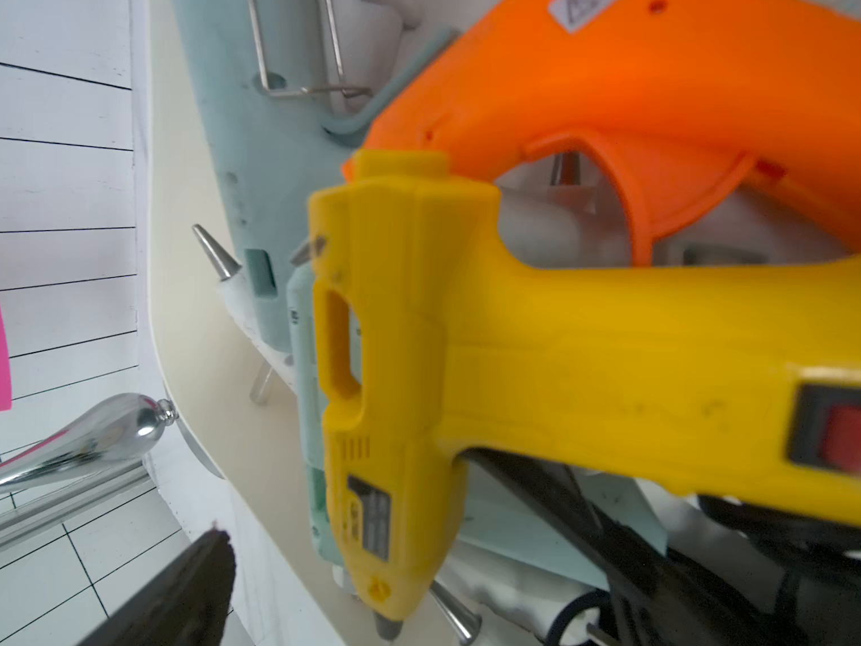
gripper translation to the orange gun at x=707, y=88: Right 1.8 inches, up 3.6 inches and forward 0.2 inches.
